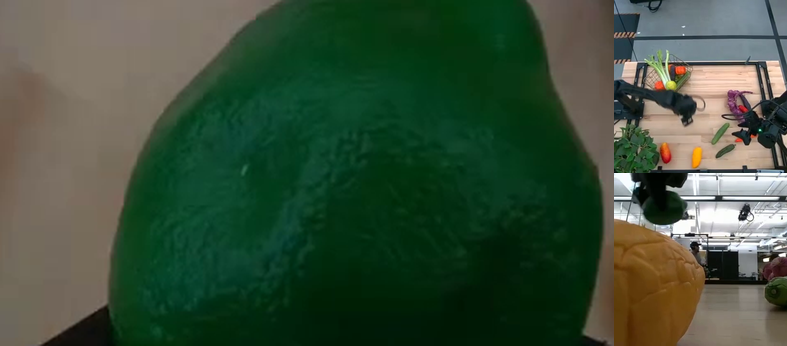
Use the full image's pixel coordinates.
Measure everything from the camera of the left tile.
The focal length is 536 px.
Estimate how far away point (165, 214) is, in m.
0.07
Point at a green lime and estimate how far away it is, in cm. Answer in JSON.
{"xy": [355, 245], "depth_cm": 6.1}
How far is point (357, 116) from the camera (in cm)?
6.1
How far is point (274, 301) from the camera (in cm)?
6.3
